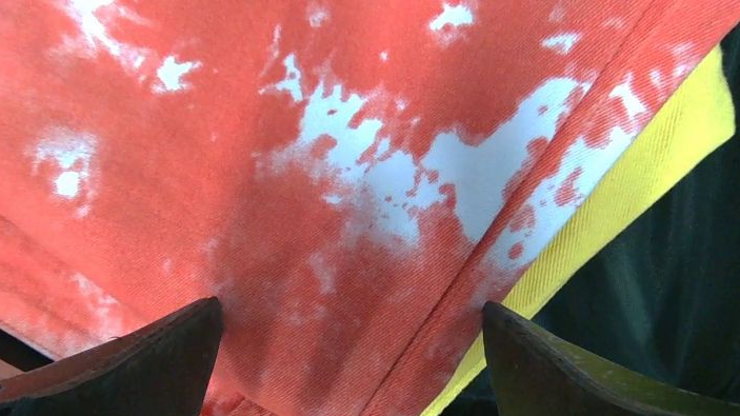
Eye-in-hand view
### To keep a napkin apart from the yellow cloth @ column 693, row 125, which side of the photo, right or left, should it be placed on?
left

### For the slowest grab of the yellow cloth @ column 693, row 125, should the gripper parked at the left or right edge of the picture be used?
left

